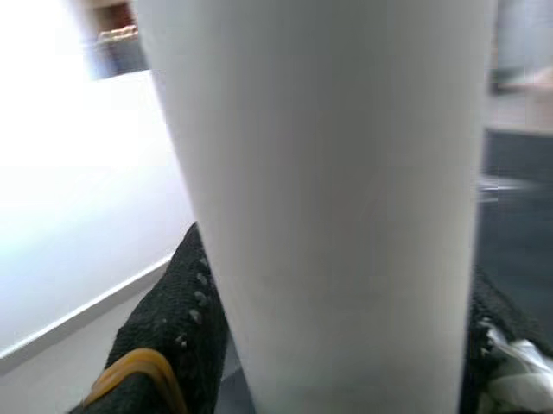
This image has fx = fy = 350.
pixel column 439, row 184 depth (cm)	5
pixel column 258, row 397 camera depth (cm)	7
sensor-to-pixel column 222, row 33 distance (cm)	4
Distance (pixel column 222, row 33, pixel column 409, row 156) (cm)	3
camera-to-pixel column 289, row 199 distance (cm)	5
pixel column 409, row 156 range from camera (cm)	5
pixel column 193, row 64 camera depth (cm)	4
depth to pixel column 246, row 102 (cm)	4
